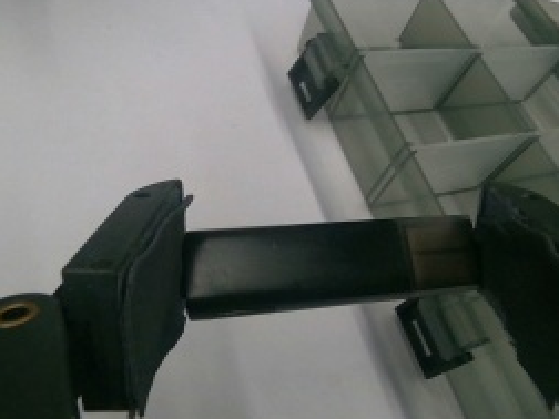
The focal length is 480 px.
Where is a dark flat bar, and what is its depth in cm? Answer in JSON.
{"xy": [324, 269], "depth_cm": 8.3}
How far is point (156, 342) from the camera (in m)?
0.072
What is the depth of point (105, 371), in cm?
6.4
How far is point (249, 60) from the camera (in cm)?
23.7
